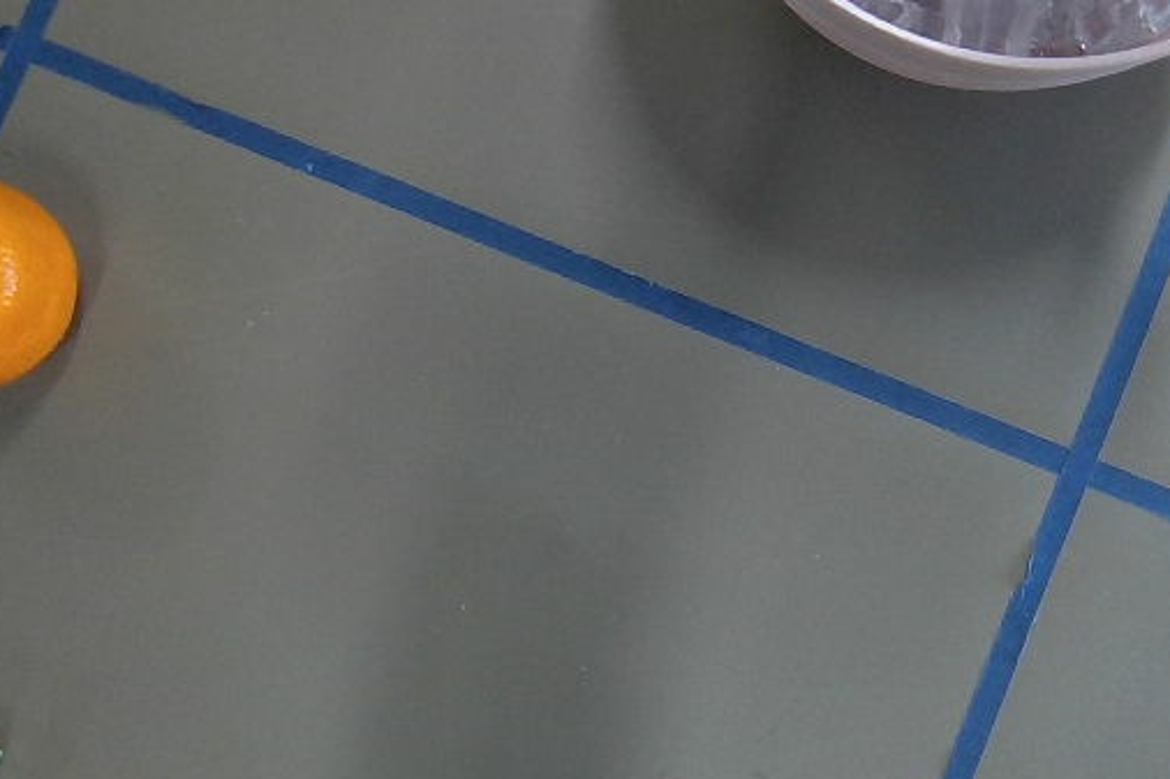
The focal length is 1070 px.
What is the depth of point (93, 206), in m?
0.376
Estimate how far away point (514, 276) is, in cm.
37.4
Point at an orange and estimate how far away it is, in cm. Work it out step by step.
Position in the image: (10, 260)
Opposite edges: (12, 188), (12, 380)
Span in the image = 380 - 188 = 192 px
Real span ≈ 6.3 cm
Distance from the camera = focal length · real span / span in the image = 1070 · 6.3 / 192 = 35.1 cm
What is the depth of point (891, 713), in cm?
36.5
